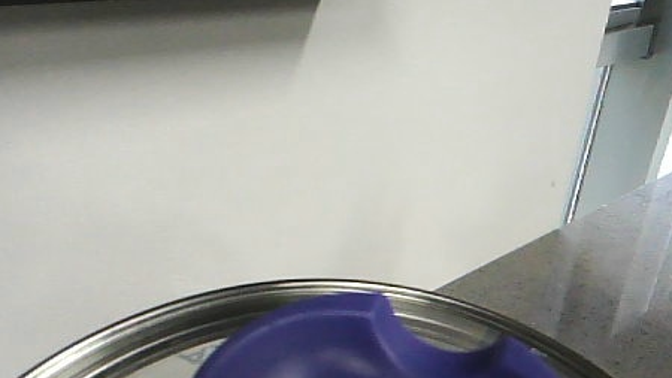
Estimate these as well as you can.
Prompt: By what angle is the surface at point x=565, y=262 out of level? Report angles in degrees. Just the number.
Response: 0

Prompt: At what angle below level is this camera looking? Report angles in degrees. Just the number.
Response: 26

